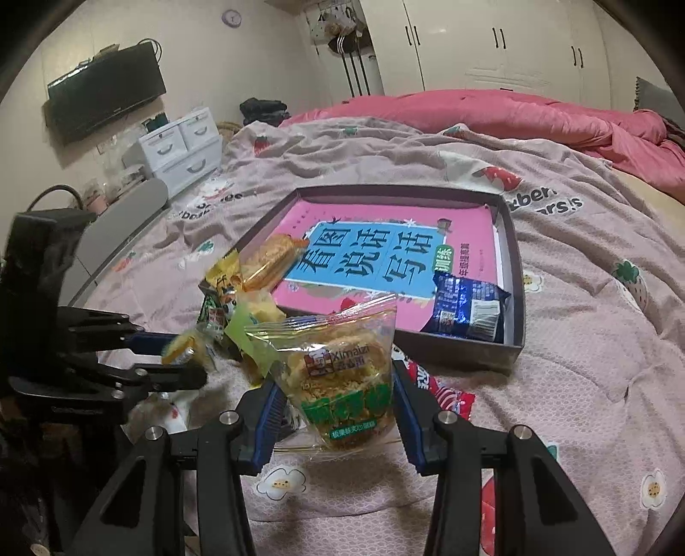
**what's the gap in depth from the surface at (440, 256) to the surface at (274, 176)
(Unit: centimetres) Leave out the unit.**
23.5

**I want to know how far the surface at (513, 201) is from the surface at (239, 430). (Unit: centimetres) Leave out the unit.**
39.3

**depth from camera for the surface at (424, 237)
(Unit: centimetres) Leave out the unit.**
27.8

**Determine whether the surface at (536, 205) is located at a distance greater than 10 cm from the camera.**
yes

**What's the range from the camera to the surface at (155, 214), in centimetres? Leave out the unit.**
106.1

